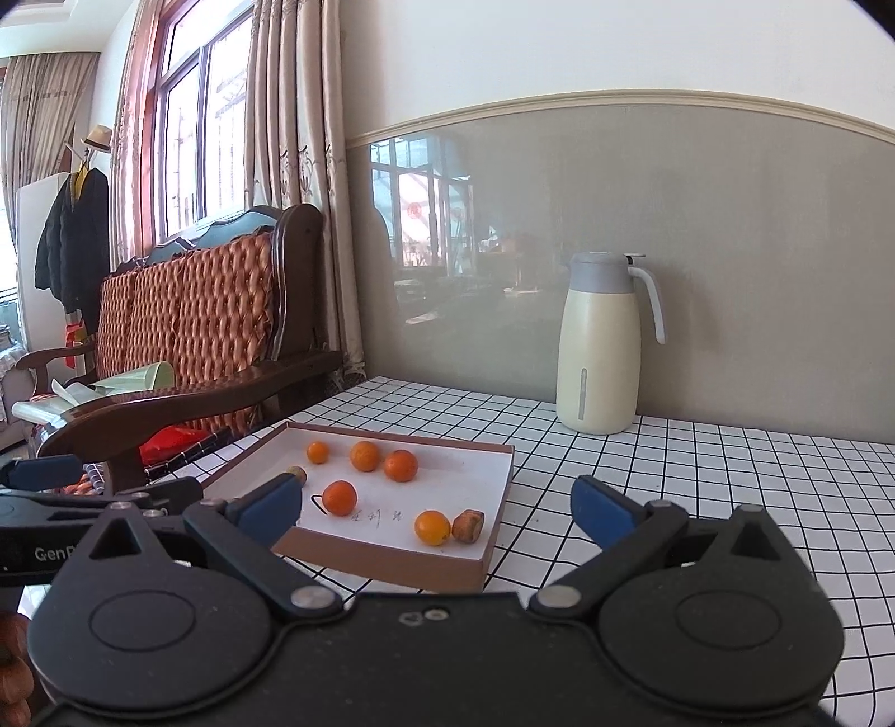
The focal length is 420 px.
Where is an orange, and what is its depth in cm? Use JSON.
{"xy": [399, 465], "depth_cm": 50.2}
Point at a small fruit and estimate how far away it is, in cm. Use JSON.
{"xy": [430, 526], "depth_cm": 38.8}
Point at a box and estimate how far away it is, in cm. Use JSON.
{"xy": [386, 533], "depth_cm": 41.4}
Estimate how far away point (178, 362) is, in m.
1.035
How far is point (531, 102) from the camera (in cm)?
62.8
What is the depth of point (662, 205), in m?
0.576
